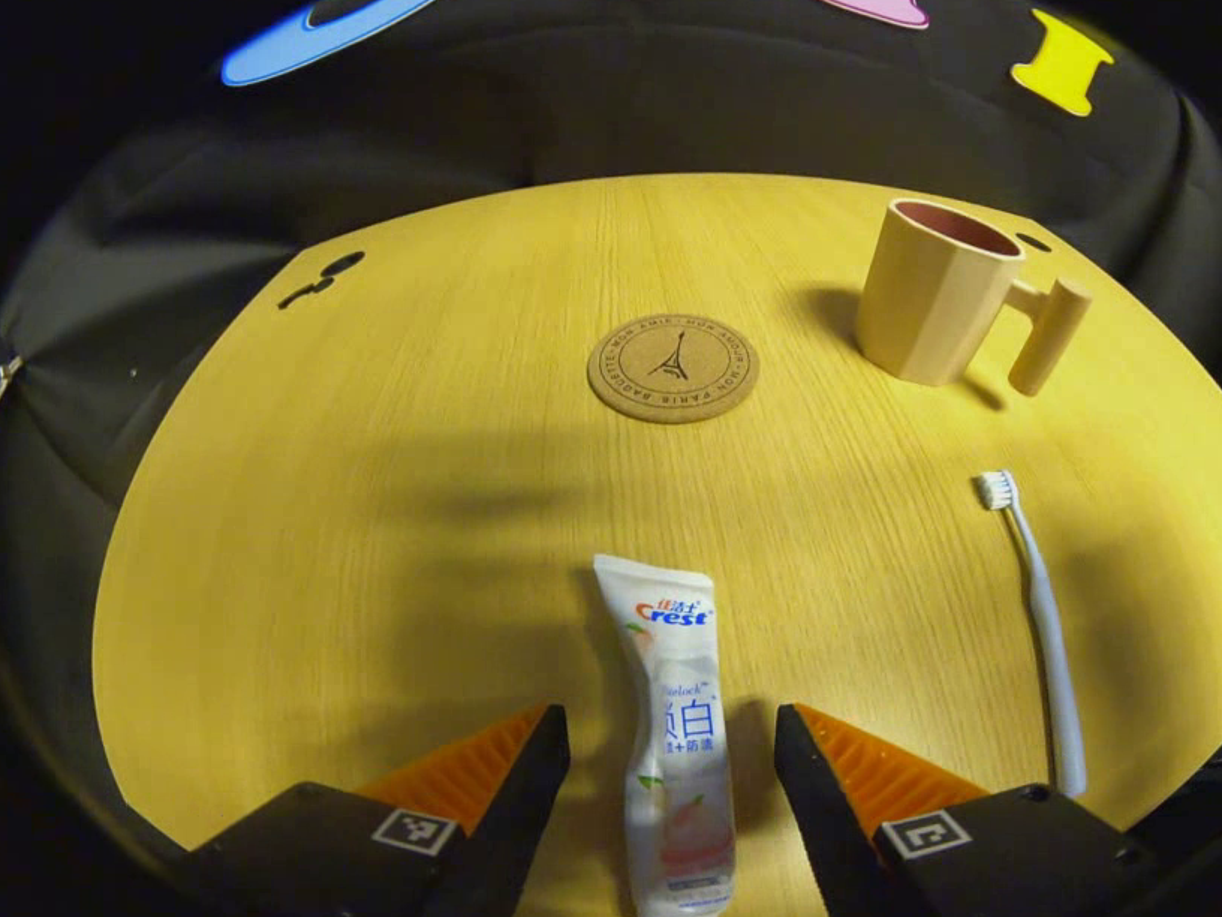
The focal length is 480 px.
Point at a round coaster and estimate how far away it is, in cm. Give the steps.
Location: (674, 367)
Edge pixels: (589, 369), (757, 369)
Size in pixels = 757 - 589 = 168 px
True size ≈ 9.0 cm
Depth = focal length × true size / size in pixels = 480 × 9.0 / 168 = 25.7 cm
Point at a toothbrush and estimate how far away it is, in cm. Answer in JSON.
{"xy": [995, 483], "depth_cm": 19.9}
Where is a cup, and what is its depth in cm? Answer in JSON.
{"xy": [941, 280], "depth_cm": 18.0}
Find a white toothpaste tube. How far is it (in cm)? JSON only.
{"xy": [682, 854], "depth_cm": 10.3}
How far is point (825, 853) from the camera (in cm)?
8.0
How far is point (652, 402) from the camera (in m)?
0.23
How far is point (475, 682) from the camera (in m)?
0.16
